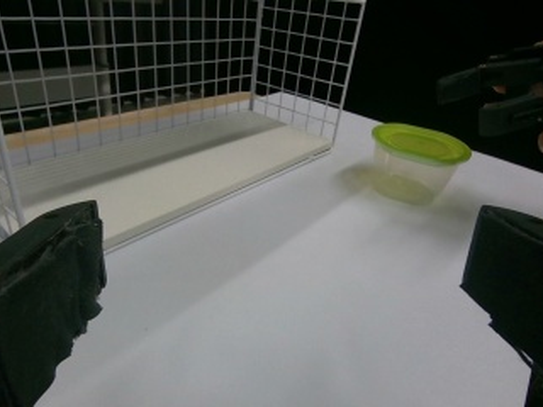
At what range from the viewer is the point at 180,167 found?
380 millimetres

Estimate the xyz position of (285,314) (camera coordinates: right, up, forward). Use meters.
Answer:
(0.009, -0.074, 0.247)

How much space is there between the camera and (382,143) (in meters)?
0.391

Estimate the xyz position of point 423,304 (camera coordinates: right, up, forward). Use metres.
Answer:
(0.111, -0.074, 0.277)

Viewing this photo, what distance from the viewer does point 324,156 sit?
0.496 metres

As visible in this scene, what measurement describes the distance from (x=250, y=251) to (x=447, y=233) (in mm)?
202

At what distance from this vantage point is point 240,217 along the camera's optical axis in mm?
341

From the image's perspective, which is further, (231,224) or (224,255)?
(231,224)

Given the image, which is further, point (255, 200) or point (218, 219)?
point (255, 200)

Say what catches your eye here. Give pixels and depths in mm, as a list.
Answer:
- container (418, 160): 373 mm

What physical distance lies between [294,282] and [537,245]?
0.685 ft

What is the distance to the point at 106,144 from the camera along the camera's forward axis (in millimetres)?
400

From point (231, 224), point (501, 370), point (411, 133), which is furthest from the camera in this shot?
point (411, 133)

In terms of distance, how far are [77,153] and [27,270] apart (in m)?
0.362

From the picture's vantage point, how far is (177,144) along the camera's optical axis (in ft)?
1.400

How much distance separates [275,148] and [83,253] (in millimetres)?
395

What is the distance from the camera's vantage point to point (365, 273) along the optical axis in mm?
298

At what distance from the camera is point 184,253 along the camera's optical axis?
0.285m
